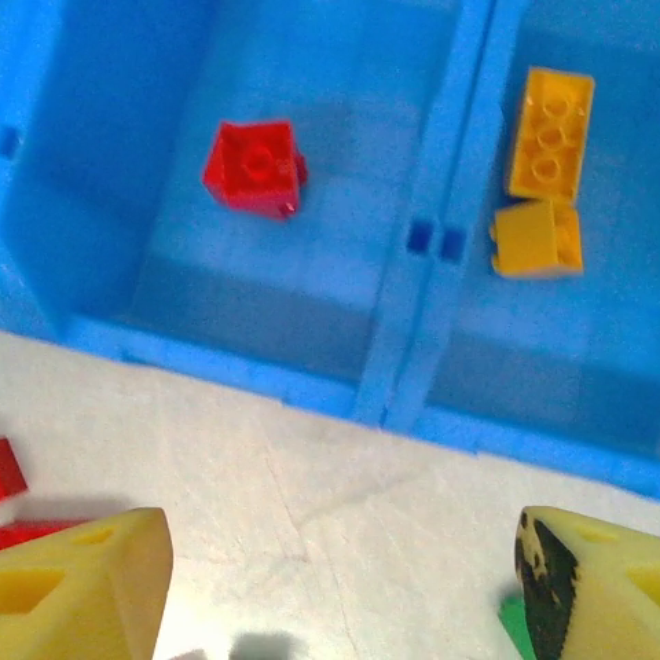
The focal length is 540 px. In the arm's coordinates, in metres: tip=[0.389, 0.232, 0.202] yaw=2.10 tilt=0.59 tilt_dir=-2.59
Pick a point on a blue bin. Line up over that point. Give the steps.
Blue bin: at (245, 363)
Where the gripper would land: (346, 450)
Gap right in the image ≈ -0.042 m
Gap up in the image ≈ 0.039 m
Image right, in the arm's axes = (cos(yaw), sin(yaw)) = (cos(2.10), sin(2.10)) = (-0.505, 0.863)
Image up, in the arm's axes = (-sin(yaw), cos(yaw)) = (-0.863, -0.505)
Move = gap right * image right + gap up * image up = -0.042 * (-0.505, 0.863) + 0.039 * (-0.863, -0.505) = (-0.012, -0.056) m
Goal = tip + move = (0.389, 0.232) + (-0.012, -0.056) = (0.377, 0.176) m
Length of the move = sqrt((-0.012)^2 + (-0.056)^2) = 0.057 m
Already lined up (within 0.02 m)? 0.057 >= 0.02, so no
